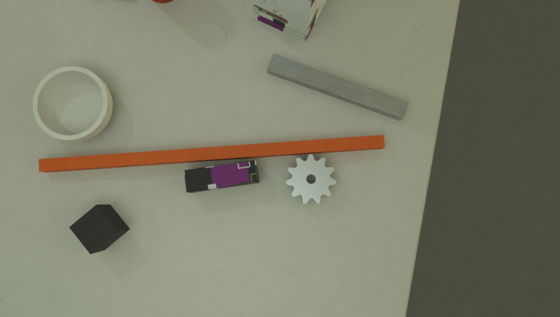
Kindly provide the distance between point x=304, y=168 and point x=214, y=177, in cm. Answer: 7.2
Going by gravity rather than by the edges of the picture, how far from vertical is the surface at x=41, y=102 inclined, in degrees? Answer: 4
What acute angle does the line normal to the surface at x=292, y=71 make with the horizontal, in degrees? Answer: 90
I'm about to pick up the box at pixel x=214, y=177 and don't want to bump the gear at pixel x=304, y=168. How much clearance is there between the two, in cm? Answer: 2.2
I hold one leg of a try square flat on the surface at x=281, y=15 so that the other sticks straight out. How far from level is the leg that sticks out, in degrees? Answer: 0
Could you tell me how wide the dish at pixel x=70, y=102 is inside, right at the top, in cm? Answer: 5.3
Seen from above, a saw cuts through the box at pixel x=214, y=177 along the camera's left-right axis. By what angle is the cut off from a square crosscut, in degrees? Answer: 85
